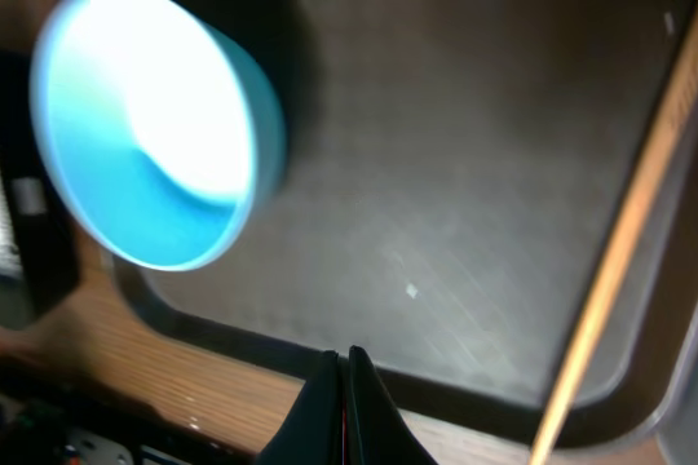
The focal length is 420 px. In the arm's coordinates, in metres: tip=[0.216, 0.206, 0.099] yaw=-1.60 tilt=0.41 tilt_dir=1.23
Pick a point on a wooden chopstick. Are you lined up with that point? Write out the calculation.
Wooden chopstick: at (578, 357)
Spot straight below the gripper: (427, 240)
Error right in the picture ~ 0.068 m
Error up in the picture ~ -0.041 m
Picture right, in the arm's axes = (cos(yaw), sin(yaw)) = (cos(-1.60), sin(-1.60)) = (-0.029, -1.000)
Picture up, in the arm's axes = (-sin(yaw), cos(yaw)) = (1.000, -0.029)
Move = error right * picture right + error up * picture up = 0.068 * (-0.029, -1.000) + (-0.041) * (1.000, -0.029) = (-0.043, -0.067) m
New position = tip + move = (0.216, 0.206) + (-0.043, -0.067) = (0.173, 0.139) m
Distance to move = sqrt((-0.043)**2 + (-0.067)**2) = 0.080 m
Lined up (within 0.02 m)? 0.080 >= 0.02, so no
